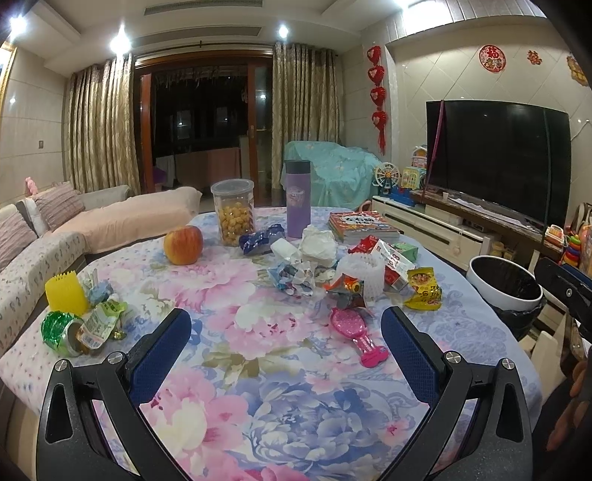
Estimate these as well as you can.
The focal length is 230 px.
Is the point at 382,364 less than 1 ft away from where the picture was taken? yes
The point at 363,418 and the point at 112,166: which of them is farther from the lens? The more distant is the point at 112,166.
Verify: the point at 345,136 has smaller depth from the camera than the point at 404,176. no
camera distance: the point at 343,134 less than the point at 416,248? no
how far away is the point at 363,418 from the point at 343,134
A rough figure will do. I get 10 ft.
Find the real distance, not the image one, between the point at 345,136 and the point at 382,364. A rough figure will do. Just about 10 ft.
